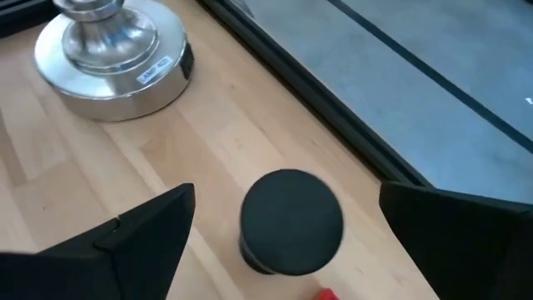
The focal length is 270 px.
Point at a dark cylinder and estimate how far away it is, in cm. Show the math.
Location: (291, 221)
Edge pixels: (289, 275), (293, 169)
Apparent size = sqrt((293 - 289)**2 + (275 - 169)**2) = 106 px
Real size ~ 4.6 cm
Distance = focal length * real size / apparent size = 270 * 4.6 / 106 = 11.7 cm
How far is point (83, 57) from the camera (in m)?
0.219
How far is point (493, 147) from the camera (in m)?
1.277
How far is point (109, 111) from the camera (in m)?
0.229
